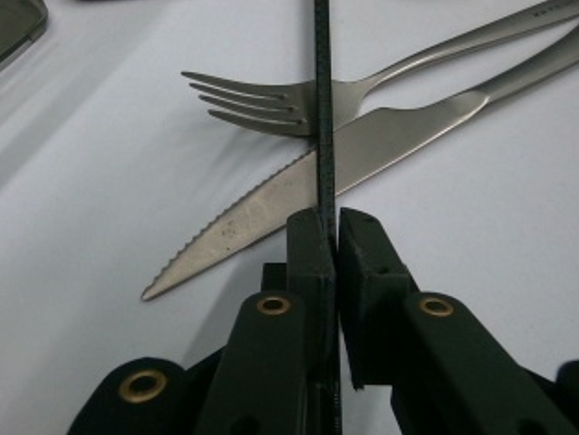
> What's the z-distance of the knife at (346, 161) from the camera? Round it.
approx. 0.13 metres
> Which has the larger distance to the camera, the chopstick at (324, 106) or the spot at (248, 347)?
the chopstick at (324, 106)
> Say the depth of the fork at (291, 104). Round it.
approx. 0.14 metres
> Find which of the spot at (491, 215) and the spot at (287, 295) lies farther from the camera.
the spot at (491, 215)
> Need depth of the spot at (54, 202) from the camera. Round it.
approx. 0.12 metres
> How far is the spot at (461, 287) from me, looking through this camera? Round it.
approx. 0.12 metres
